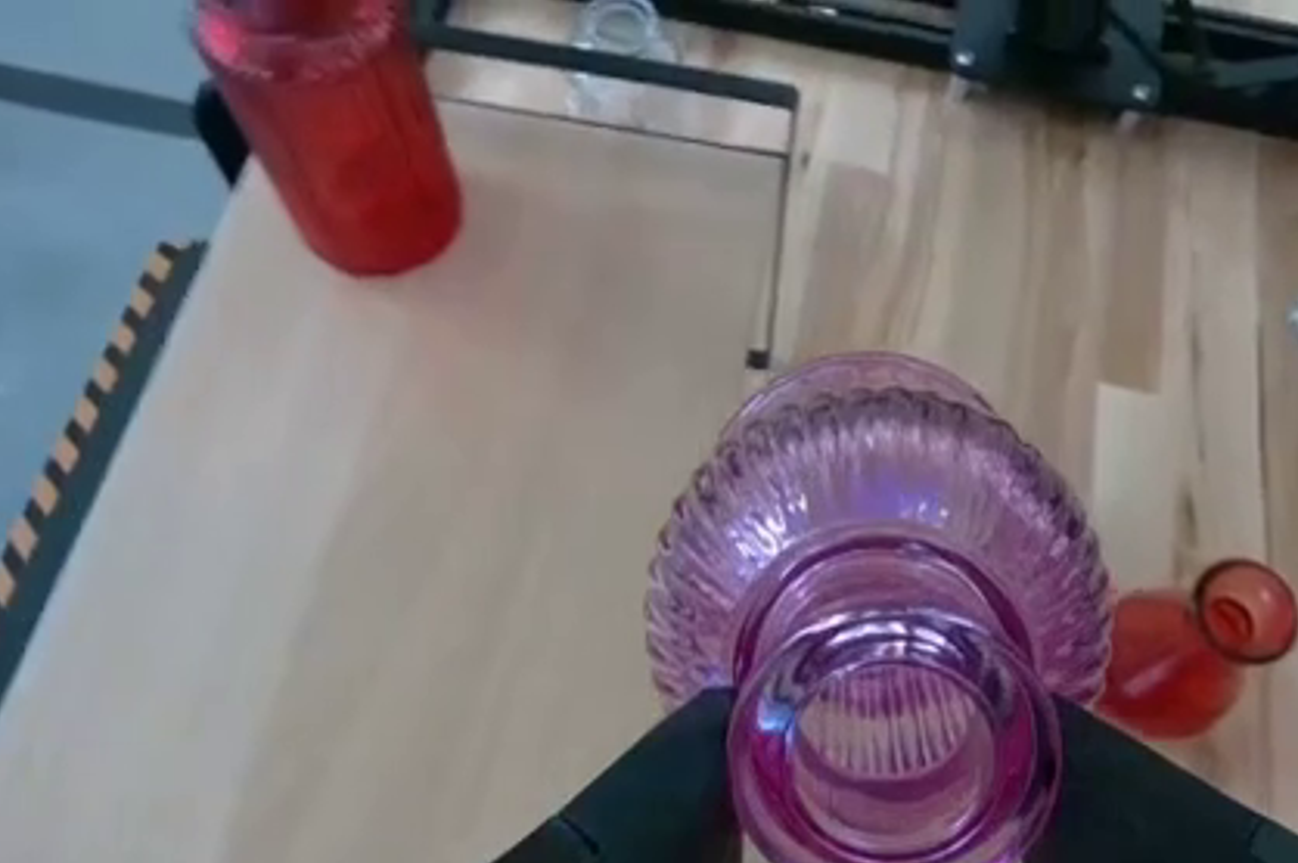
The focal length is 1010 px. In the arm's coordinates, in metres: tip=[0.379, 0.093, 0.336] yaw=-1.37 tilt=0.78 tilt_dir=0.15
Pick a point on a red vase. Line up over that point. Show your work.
Red vase: at (1212, 631)
Going straight down, the gripper lands at: (894, 739)
Error right in the image ≈ 0.160 m
Error up in the image ≈ 0.109 m
Image right, in the arm's axes = (cos(yaw), sin(yaw)) = (cos(-1.37), sin(-1.37)) = (0.199, -0.980)
Image up, in the arm's axes = (-sin(yaw), cos(yaw)) = (0.980, 0.199)
Move = error right × image right + error up × image up = 0.160 × (0.199, -0.980) + 0.109 × (0.980, 0.199) = (0.139, -0.135) m
Goal = tip + move = (0.379, 0.093) + (0.139, -0.135) = (0.518, -0.042) m
Length of the move = √(0.139² + (-0.135)²) = 0.194 m
Lined up before the move (within 0.02 m)? 0.194 ≥ 0.02, so no
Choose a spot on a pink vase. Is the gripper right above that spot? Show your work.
Pink vase: at (874, 572)
Going straight down, the gripper lands at: (894, 739)
Error right in the image ≈ -0.003 m
Error up in the image ≈ 0.014 m
Image right, in the arm's axes = (cos(yaw), sin(yaw)) = (cos(-1.37), sin(-1.37)) = (0.199, -0.980)
Image up, in the arm's axes = (-sin(yaw), cos(yaw)) = (0.980, 0.199)
Move = error right × image right + error up × image up = -0.003 × (0.199, -0.980) + 0.014 × (0.980, 0.199) = (0.013, 0.006) m
Goal = tip + move = (0.379, 0.093) + (0.013, 0.006) = (0.392, 0.099) m
Length of the move = √(0.013² + 0.006²) = 0.014 m
Lined up (within 0.02 m)? 0.014 < 0.02, so yes
